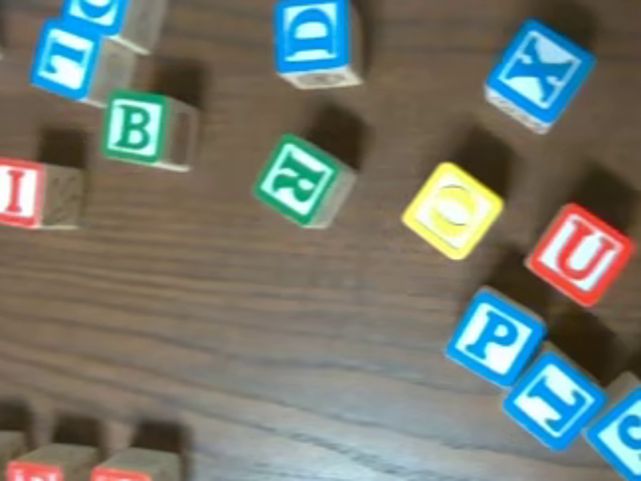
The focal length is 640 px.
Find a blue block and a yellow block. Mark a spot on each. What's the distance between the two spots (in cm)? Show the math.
Blue block: at (554, 402), depth: about 25.4 cm
Yellow block: at (452, 212), depth: about 25.6 cm
Gap in the image plane: about 8.5 cm
Depth gap = 25.6 - 25.4 = 0.2 cm
Straight-line distance = sqrt(gap in the image plane^2 + depth gap^2) = sqrt(8.5^2 + 0.2^2) = 8.5 cm
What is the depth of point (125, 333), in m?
0.326
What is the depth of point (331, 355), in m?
0.304
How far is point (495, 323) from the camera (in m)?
0.256
